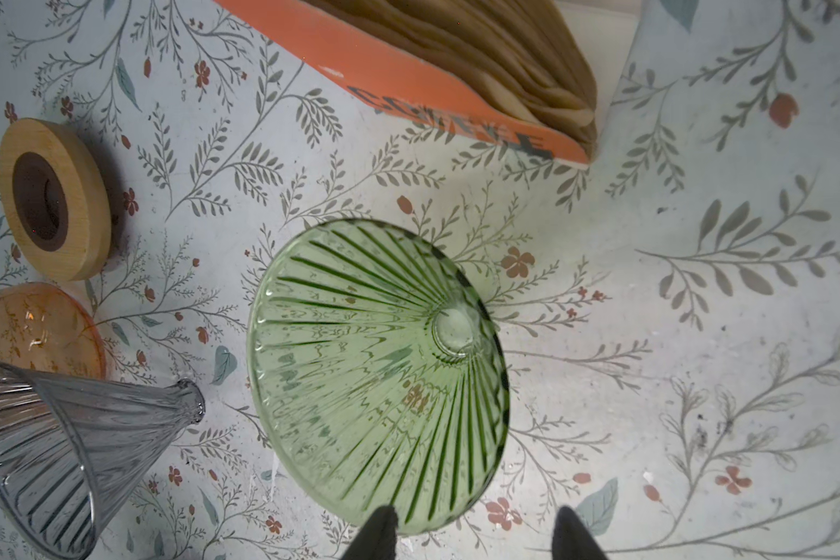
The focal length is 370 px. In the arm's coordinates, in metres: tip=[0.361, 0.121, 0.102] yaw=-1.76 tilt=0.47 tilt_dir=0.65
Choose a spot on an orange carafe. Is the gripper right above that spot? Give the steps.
Orange carafe: pixel (63, 345)
Where the gripper would land: (485, 498)
Gap right in the picture ≈ -0.405 m
Gap up in the picture ≈ -0.007 m (measured parallel to the ground, though from here the point appears above the landing spot)
Picture right, in the arm's axes = (cos(yaw), sin(yaw)) = (cos(-1.76), sin(-1.76)) = (-0.188, -0.982)
Picture up, in the arm's axes = (-sin(yaw), cos(yaw)) = (0.982, -0.188)
Move = gap right × picture right + gap up × picture up = -0.405 × (-0.188, -0.982) + (-0.007) × (0.982, -0.188) = (0.069, 0.399) m
Goal = tip + move = (0.361, 0.121) + (0.069, 0.399) = (0.430, 0.520) m
Length of the move = √(0.069² + 0.399²) = 0.405 m
Lined up (within 0.02 m)? 0.405 ≥ 0.02, so no
